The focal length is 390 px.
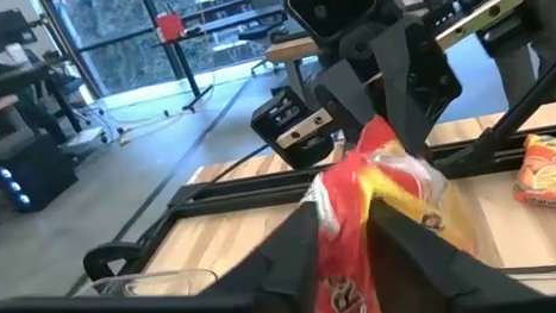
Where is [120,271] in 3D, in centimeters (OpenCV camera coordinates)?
(-23.3, 17.3, 59.9)

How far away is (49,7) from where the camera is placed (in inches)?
192.48

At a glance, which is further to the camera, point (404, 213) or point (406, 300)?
point (404, 213)

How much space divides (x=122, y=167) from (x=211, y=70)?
2003mm

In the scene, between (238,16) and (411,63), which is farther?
(238,16)

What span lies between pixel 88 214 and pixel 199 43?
2757 millimetres

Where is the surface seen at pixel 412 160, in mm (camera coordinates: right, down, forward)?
(45, 1, 124)

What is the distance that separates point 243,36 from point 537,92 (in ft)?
14.927

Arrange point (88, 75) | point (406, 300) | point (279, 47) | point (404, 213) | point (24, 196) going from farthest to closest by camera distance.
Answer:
point (88, 75)
point (24, 196)
point (279, 47)
point (404, 213)
point (406, 300)

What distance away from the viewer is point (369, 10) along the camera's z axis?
0.749 feet

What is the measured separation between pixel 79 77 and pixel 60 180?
2085 mm

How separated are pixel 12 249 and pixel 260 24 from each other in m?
3.296

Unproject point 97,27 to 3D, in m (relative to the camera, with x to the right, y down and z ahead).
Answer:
(-2.248, -1.611, 4.983)

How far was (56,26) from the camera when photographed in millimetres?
4602

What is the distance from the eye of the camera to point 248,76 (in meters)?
5.107

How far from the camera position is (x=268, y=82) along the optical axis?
458.2 centimetres

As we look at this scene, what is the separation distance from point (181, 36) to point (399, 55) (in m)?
4.538

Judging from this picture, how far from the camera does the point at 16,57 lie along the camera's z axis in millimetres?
3725

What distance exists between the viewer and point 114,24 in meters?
4.931

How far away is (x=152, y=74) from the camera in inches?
205.04

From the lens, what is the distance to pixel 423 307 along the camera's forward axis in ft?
0.215

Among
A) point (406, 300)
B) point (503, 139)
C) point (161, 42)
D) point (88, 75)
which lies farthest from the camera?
point (88, 75)

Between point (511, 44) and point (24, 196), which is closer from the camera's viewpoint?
point (511, 44)
